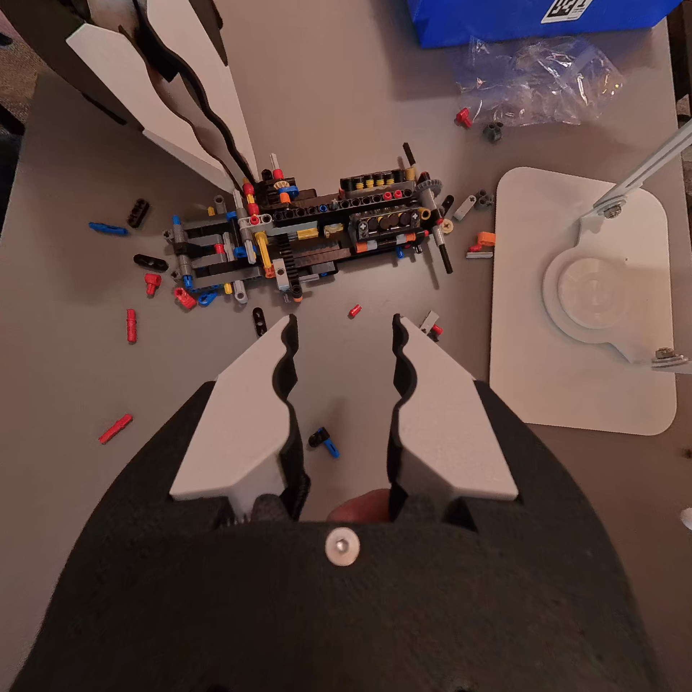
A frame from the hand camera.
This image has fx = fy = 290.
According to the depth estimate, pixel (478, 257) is 249mm from the camera.
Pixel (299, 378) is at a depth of 222mm.
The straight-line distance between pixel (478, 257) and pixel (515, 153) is 113mm.
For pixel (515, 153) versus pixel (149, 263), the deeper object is pixel (515, 153).
